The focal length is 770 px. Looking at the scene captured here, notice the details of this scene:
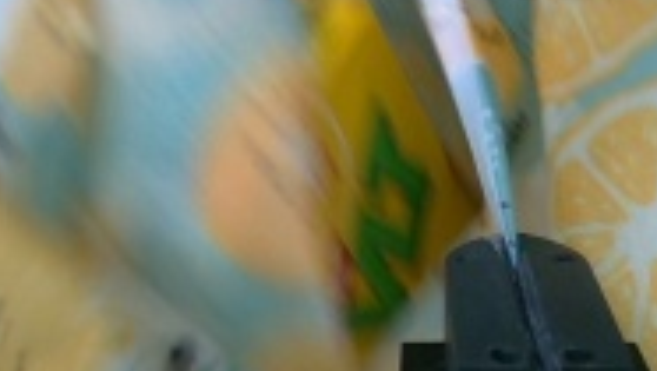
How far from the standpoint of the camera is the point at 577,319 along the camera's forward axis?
0.276 ft

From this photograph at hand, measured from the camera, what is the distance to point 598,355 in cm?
7.7

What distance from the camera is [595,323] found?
83mm

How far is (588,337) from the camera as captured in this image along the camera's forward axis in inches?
3.16

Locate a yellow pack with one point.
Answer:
(379, 189)
